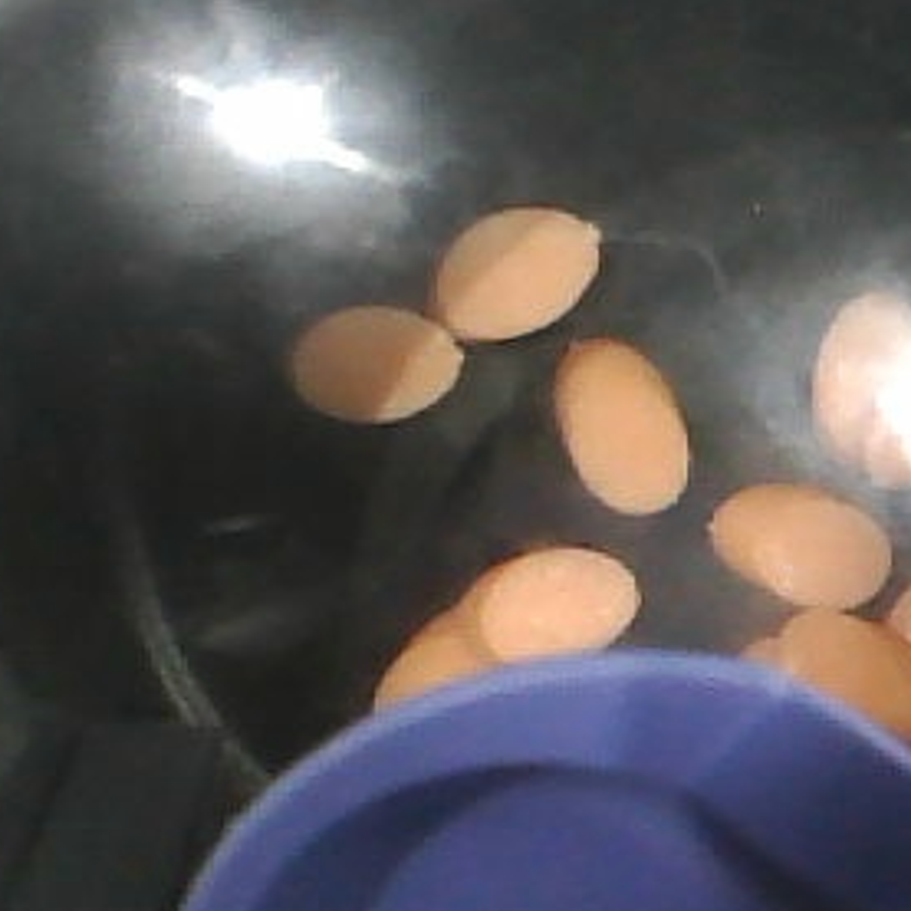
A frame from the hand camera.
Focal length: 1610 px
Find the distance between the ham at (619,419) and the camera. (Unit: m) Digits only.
0.233
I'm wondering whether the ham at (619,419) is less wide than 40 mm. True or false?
True
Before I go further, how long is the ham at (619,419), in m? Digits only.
0.027
